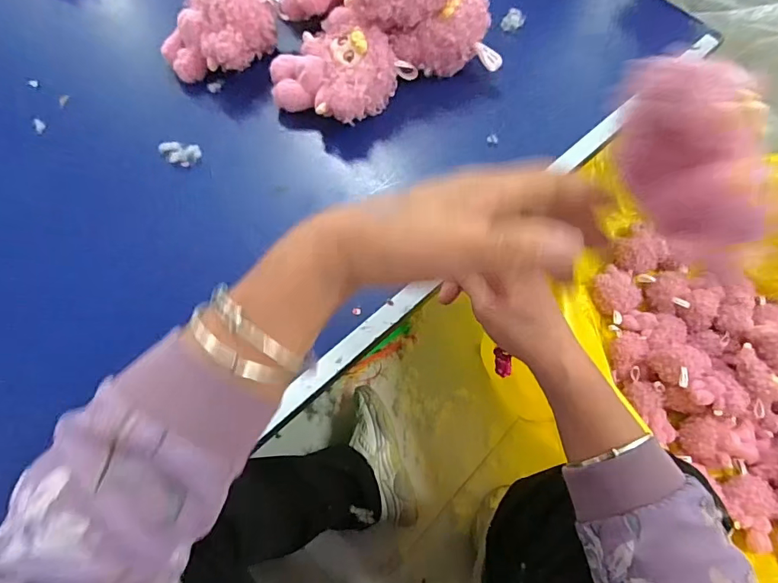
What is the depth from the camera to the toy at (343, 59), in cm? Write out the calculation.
Opposite edges: (283, 111), (377, 28)
Physical span across the line of sight ≈ 13.0 cm
Span in pixels = √((377 − 283)² + (111 − 28)²) = 125 px
Focal length ≈ 460 px
Depth = focal length × physical span / span in pixels = 460 × 13.0 / 125 = 47.8 cm
